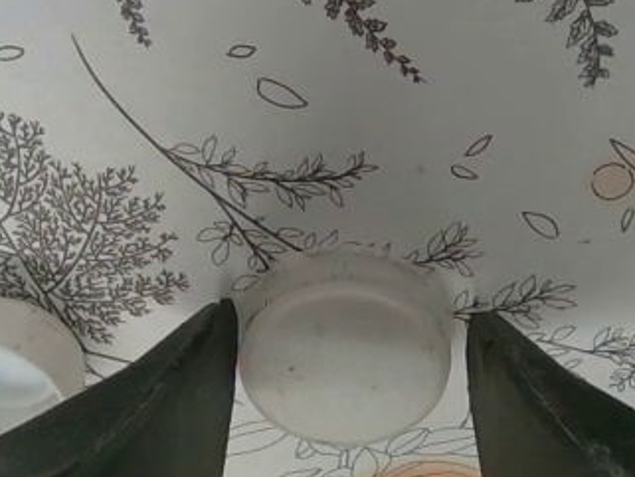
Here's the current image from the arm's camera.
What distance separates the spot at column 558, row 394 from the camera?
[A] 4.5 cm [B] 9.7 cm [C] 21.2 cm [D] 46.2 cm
[B]
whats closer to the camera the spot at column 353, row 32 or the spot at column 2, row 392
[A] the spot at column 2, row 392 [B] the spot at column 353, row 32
[B]
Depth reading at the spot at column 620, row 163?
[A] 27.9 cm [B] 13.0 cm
[B]
